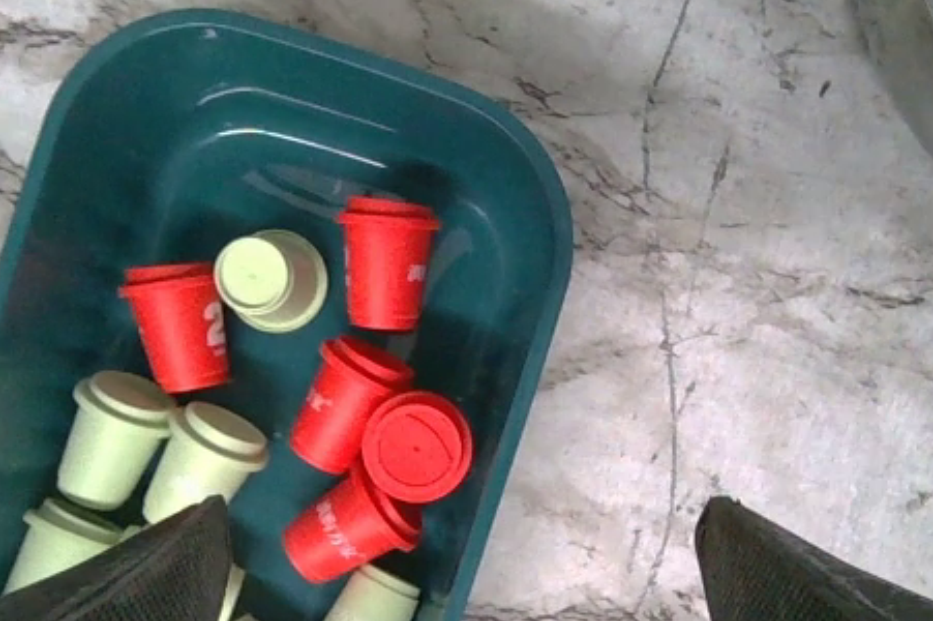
How far is the fingertip position from the dark teal storage basket at pixel (207,127)? -> Approx. 8.5 in.
